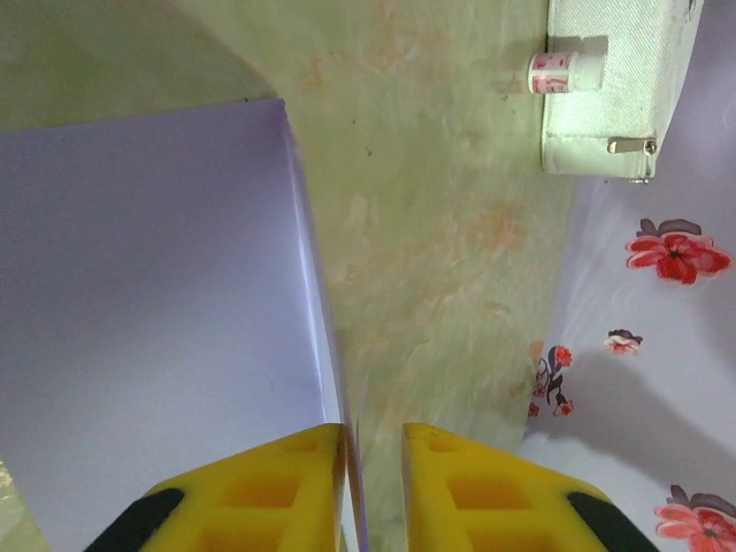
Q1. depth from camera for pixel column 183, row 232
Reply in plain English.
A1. 12.1 centimeters, roughly.

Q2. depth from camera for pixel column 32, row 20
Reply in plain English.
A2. 8.6 centimeters, roughly.

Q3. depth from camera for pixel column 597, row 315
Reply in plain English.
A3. 65.6 centimeters, roughly.

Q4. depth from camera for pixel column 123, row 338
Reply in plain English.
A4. 11.2 centimeters, roughly.

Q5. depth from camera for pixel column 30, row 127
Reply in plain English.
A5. 8.8 centimeters, roughly.

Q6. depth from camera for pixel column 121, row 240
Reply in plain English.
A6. 10.7 centimeters, roughly.

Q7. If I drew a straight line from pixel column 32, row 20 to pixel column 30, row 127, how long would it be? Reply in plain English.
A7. Somewhere around 2.0 centimeters.

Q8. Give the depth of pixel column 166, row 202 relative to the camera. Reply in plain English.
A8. Somewhere near 11.6 centimeters.

